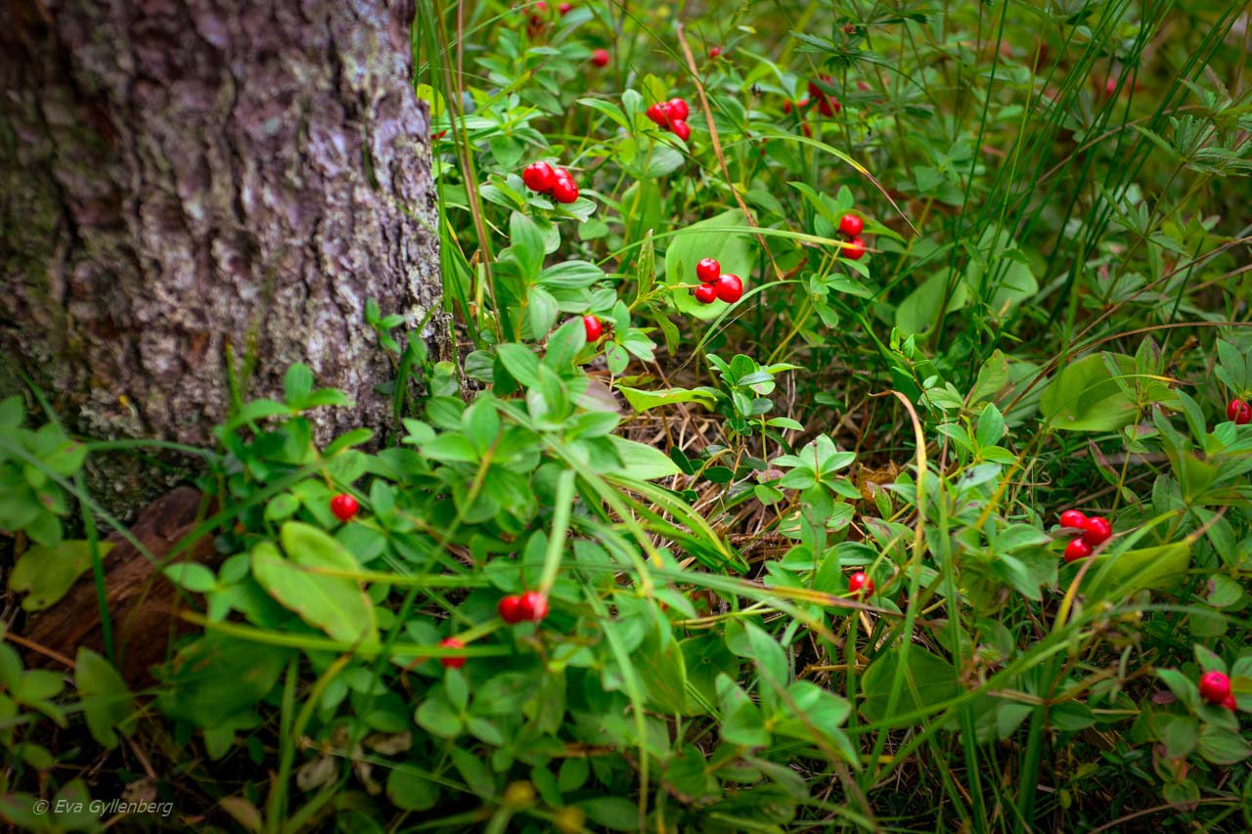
**What does the green leaf at (219, 679) measure across?
A. 1 in B. 2 in**
A

**So how far away from us is the green leaf at (219, 679) in this picture?
A. 12 in B. 6 in**
A

**Wider than 0.6 in? I mean the piece of dead wood.
A. Yes B. No**
A

